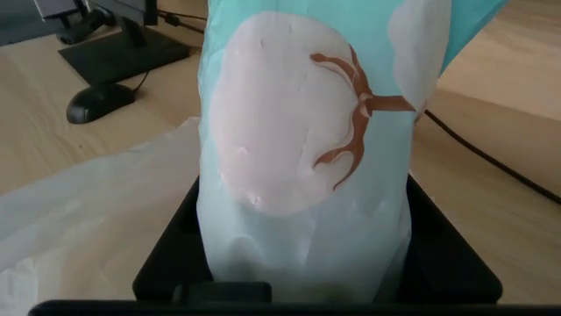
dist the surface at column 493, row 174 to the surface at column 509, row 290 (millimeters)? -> 119 mm
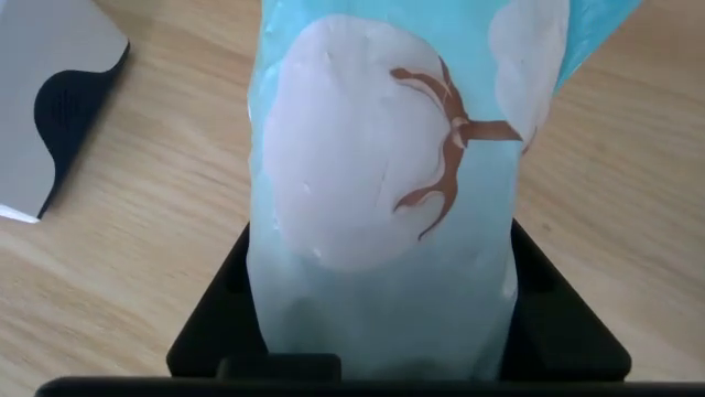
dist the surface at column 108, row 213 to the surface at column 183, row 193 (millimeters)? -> 37 mm
